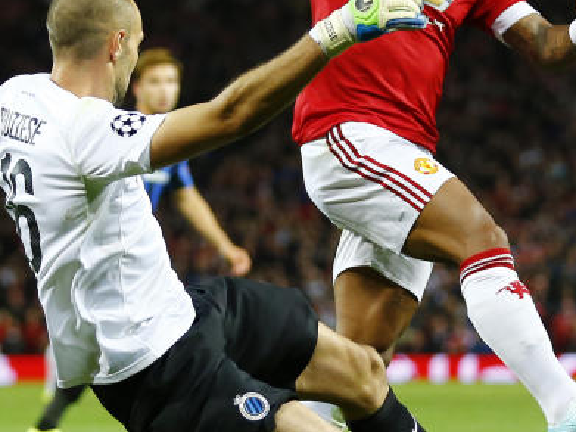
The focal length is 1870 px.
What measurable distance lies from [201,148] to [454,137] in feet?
85.3

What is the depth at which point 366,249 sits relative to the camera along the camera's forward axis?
7.14m

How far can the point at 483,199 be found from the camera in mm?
30021

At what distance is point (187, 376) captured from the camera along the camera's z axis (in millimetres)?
5715

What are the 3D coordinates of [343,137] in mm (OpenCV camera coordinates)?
(208, -290, 6936)

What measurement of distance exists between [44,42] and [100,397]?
94.4ft

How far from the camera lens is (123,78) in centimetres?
590

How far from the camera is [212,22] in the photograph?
34.4 metres

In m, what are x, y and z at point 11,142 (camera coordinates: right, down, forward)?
(-0.86, -0.23, 5.80)

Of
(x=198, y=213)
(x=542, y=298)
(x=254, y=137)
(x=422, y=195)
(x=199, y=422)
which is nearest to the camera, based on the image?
(x=199, y=422)

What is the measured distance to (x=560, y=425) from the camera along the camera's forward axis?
6.23 metres

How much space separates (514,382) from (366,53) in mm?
18184

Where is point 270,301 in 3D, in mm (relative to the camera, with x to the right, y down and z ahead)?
(-58, 279, 6101)

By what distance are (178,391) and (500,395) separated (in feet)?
49.8

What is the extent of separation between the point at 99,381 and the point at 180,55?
27.8 meters

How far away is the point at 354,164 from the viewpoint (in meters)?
6.86

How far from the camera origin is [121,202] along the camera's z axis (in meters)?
5.81

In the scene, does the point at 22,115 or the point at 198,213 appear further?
the point at 198,213

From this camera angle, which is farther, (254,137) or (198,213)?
(254,137)

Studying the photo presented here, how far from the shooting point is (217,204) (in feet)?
100

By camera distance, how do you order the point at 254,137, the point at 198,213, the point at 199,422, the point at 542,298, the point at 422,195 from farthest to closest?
the point at 254,137
the point at 542,298
the point at 198,213
the point at 422,195
the point at 199,422

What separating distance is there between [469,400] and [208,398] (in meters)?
14.0

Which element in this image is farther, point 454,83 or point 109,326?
point 454,83
